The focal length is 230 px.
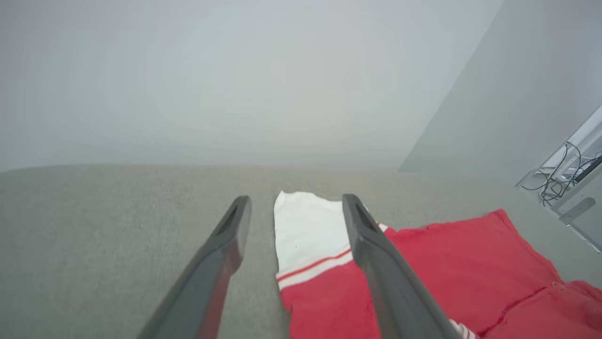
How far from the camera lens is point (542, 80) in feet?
2.130

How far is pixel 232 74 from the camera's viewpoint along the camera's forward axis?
1.429 ft

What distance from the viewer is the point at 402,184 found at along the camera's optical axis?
42.9 cm

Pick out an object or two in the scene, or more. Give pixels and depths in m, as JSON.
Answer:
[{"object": "garment", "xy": [470, 263], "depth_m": 0.301}]

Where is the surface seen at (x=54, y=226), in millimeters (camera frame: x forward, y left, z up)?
(233, 264, -71)

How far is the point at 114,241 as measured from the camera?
0.231 meters

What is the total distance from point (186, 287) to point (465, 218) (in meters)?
0.452

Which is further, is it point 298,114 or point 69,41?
point 298,114

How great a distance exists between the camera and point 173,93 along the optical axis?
426 mm

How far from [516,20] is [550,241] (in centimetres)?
48.4

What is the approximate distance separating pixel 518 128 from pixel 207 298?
104.5cm

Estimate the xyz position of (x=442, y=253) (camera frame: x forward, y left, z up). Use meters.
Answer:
(0.304, -0.190, -0.125)

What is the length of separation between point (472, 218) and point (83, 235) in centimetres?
54.5

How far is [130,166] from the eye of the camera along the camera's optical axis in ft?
1.082

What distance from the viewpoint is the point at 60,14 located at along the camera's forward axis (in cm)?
31.2

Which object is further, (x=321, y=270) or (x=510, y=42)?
(x=510, y=42)

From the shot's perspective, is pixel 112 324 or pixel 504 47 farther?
pixel 504 47

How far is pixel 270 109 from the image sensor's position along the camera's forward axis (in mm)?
503
